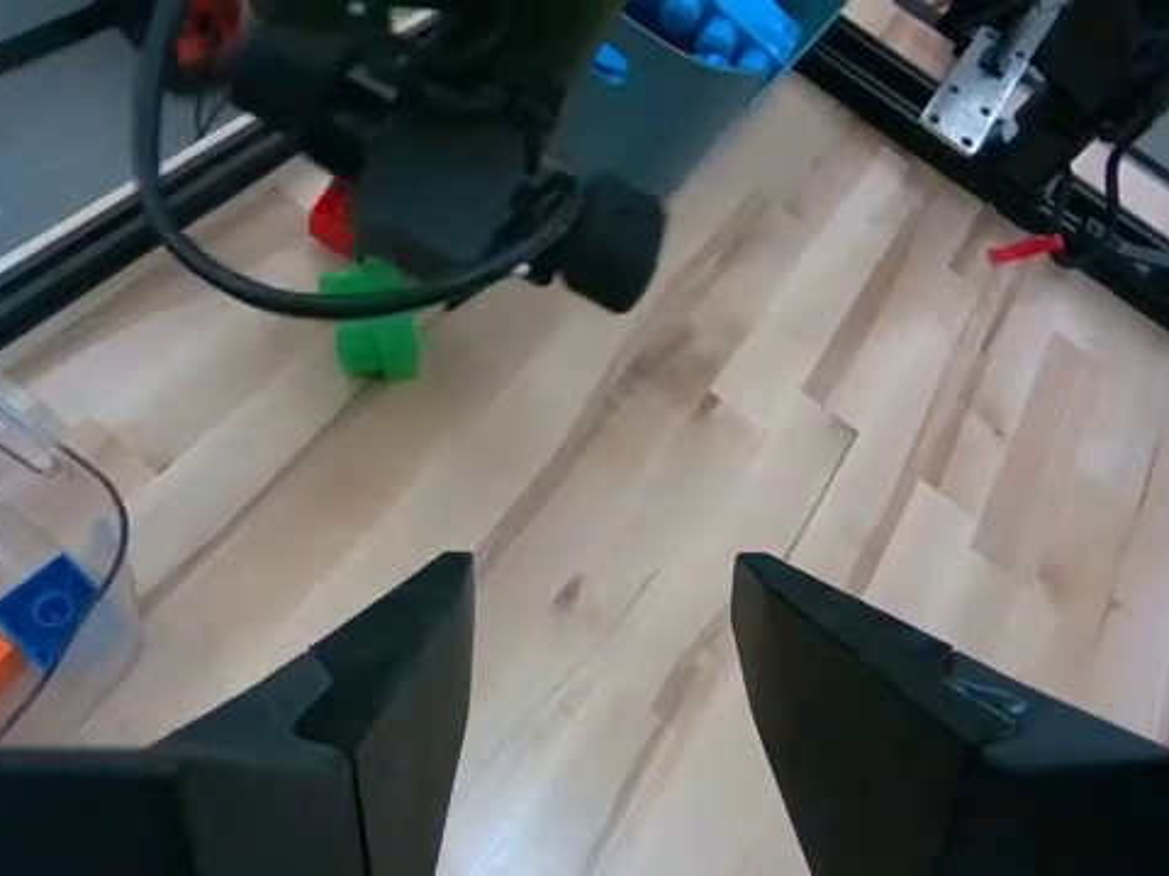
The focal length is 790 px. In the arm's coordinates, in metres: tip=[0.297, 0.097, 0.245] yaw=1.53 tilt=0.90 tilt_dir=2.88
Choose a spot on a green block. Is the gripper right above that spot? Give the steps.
Green block: pixel (373, 341)
Going straight down, the gripper lands at: (401, 793)
Offset right in the image ≈ -0.034 m
Offset up in the image ≈ 0.203 m
Image right, in the arm's axes = (cos(yaw), sin(yaw)) = (cos(1.53), sin(1.53)) = (0.041, 0.999)
Image up, in the arm's axes = (-sin(yaw), cos(yaw)) = (-0.999, 0.041)
Move = offset right × image right + offset up × image up = -0.034 × (0.041, 0.999) + 0.203 × (-0.999, 0.041) = (-0.204, -0.026) m
Goal = tip + move = (0.297, 0.097) + (-0.204, -0.026) = (0.093, 0.071) m
Length of the move = √((-0.204)² + (-0.026)²) = 0.206 m
Lined up (within 0.02 m)? 0.206 ≥ 0.02, so no
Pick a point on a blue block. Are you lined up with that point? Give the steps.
Blue block: pixel (37, 611)
Going straight down, the gripper lands at: (401, 793)
Offset right in the image ≈ -0.145 m
Offset up in the image ≈ 0.056 m
Image right, in the arm's axes = (cos(yaw), sin(yaw)) = (cos(1.53), sin(1.53)) = (0.041, 0.999)
Image up, in the arm's axes = (-sin(yaw), cos(yaw)) = (-0.999, 0.041)
Move = offset right × image right + offset up × image up = -0.145 × (0.041, 0.999) + 0.056 × (-0.999, 0.041) = (-0.062, -0.143) m
Goal = tip + move = (0.297, 0.097) + (-0.062, -0.143) = (0.235, -0.046) m
Length of the move = √((-0.062)² + (-0.143)²) = 0.156 m
Lined up (within 0.02 m)? 0.156 ≥ 0.02, so no
